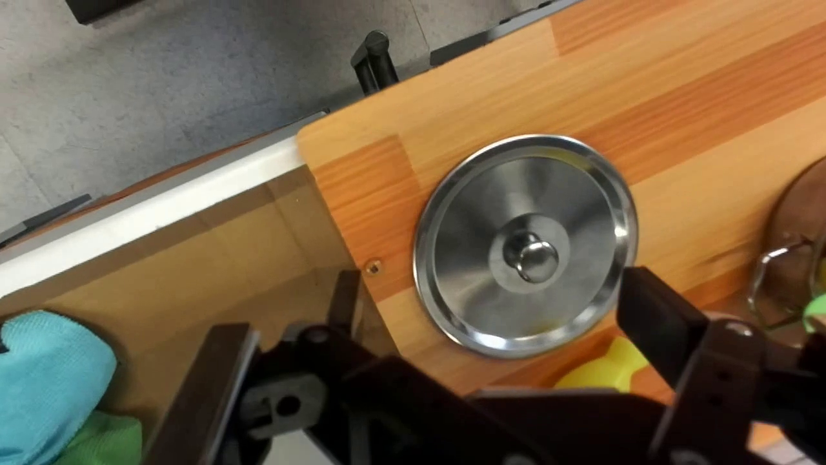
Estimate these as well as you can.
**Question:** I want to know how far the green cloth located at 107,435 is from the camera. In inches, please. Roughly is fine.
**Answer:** 11

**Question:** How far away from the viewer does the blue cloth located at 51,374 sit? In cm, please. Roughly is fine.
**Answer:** 25

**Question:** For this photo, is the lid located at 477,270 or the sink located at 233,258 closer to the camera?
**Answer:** lid

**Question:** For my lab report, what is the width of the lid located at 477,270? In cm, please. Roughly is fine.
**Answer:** 10

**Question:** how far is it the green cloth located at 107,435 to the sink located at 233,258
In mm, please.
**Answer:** 120

